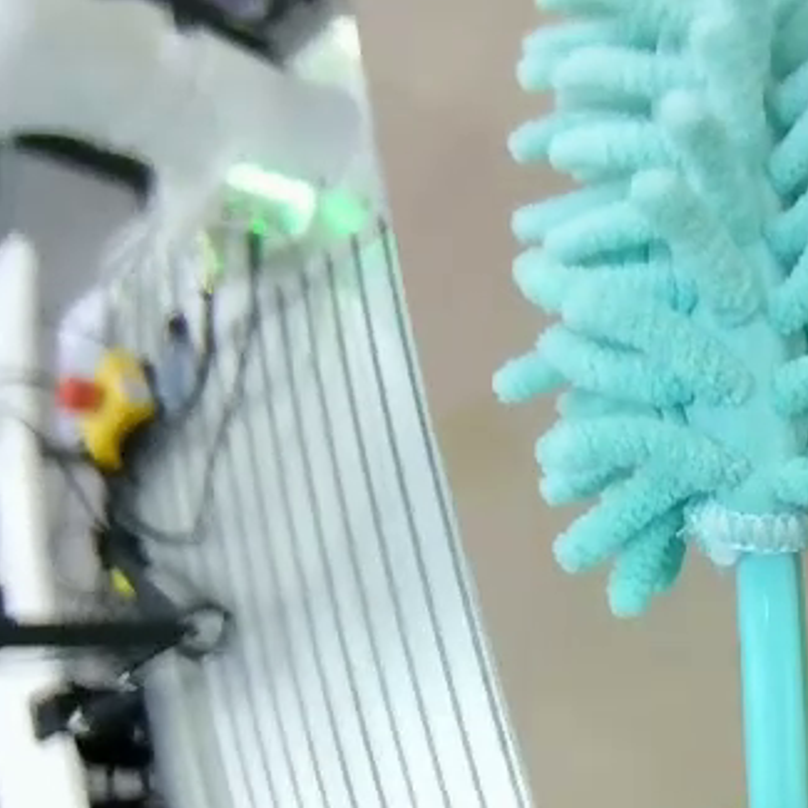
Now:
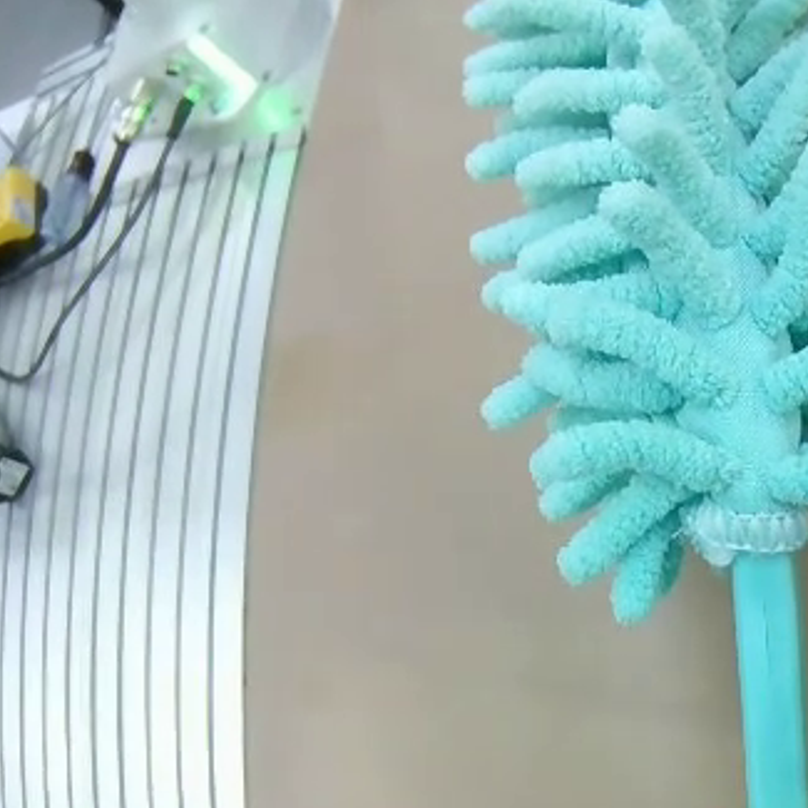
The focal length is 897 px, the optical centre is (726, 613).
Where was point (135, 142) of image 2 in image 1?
[219, 289]
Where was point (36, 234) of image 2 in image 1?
[156, 405]
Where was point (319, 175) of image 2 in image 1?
[416, 247]
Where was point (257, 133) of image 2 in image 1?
[335, 238]
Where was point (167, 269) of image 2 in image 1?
[298, 389]
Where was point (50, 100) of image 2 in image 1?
[118, 281]
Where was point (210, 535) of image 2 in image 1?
[425, 619]
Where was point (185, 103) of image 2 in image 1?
[253, 237]
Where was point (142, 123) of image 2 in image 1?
[219, 269]
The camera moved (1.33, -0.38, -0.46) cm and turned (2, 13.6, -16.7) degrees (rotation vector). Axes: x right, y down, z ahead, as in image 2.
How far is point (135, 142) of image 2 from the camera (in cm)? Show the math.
In image 1: (219, 289)
Lens distortion: too large to triangulate
Estimated depth ≈ 54.3 cm
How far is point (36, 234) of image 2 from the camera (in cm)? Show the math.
In image 1: (156, 405)
Lens distortion: too large to triangulate
Estimated depth ≈ 57.2 cm
